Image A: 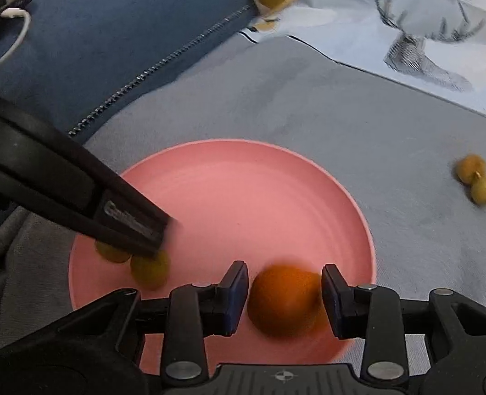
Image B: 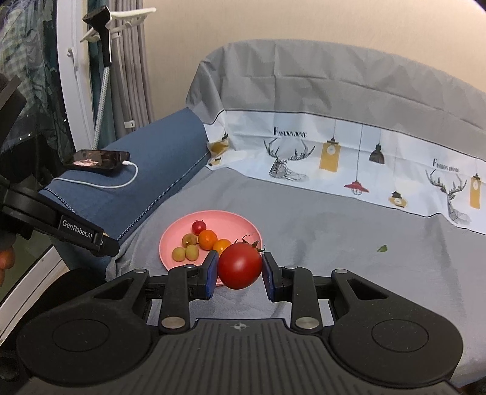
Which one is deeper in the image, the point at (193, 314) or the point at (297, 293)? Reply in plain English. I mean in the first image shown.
I'd go with the point at (297, 293).
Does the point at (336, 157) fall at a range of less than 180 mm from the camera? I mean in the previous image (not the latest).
no
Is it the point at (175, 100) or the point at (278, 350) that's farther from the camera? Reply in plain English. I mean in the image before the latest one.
It would be the point at (175, 100).
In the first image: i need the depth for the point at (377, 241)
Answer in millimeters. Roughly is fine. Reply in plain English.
Roughly 240 mm from the viewpoint.
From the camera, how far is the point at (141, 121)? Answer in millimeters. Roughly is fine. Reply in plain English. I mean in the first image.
309 mm.
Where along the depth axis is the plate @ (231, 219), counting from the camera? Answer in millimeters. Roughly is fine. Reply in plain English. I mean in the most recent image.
I'd say 502 mm.
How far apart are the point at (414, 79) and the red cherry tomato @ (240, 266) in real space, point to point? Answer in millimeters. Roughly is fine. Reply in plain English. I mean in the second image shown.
approx 859 mm
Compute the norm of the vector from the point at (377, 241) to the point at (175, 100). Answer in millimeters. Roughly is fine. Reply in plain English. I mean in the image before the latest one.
The distance is about 230 mm.
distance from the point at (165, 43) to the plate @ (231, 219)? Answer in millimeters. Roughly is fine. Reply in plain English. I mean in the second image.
approx 978 mm
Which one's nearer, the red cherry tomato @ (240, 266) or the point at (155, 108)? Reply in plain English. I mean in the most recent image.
the red cherry tomato @ (240, 266)
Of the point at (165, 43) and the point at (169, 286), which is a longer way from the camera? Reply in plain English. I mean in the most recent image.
The point at (165, 43), by depth.
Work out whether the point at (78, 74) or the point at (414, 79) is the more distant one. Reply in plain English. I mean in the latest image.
The point at (78, 74), by depth.
